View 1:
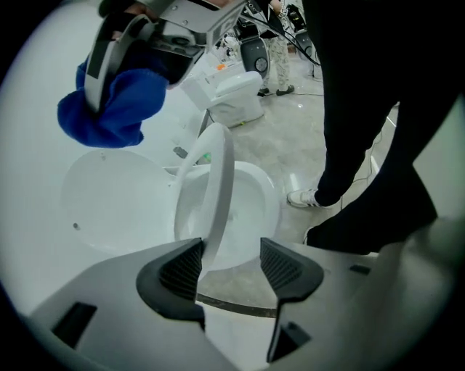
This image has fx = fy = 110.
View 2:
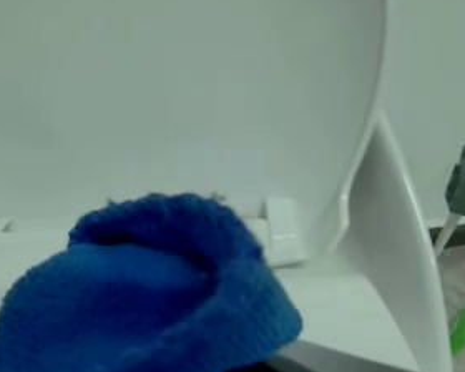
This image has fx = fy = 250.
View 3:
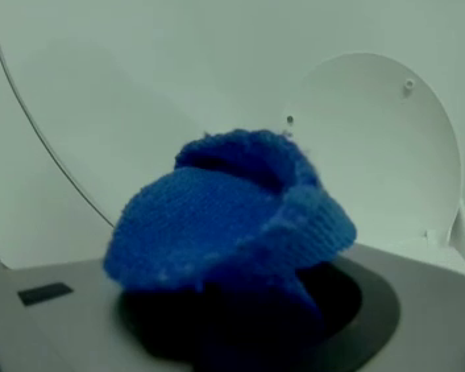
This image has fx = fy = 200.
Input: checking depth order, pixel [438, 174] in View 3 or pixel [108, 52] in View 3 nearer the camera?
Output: Pixel [438, 174] in View 3.
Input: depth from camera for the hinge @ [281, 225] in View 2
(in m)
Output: Approximately 0.147 metres.
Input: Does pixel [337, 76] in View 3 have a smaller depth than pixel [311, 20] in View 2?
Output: No.
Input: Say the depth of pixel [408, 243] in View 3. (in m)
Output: Approximately 0.313 metres.
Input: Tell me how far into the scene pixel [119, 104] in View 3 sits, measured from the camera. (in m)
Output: Approximately 0.595 metres.
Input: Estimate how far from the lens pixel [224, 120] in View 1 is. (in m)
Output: Approximately 1.127 metres.
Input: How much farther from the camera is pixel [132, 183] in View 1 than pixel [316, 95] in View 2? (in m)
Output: 0.193 metres.
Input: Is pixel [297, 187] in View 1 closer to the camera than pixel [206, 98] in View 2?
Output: No.
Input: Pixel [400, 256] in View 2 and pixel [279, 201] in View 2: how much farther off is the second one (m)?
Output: Approximately 0.033 metres.
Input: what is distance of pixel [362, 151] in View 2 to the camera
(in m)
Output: Approximately 0.135 metres.
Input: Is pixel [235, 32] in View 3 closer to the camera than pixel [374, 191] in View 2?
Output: No.
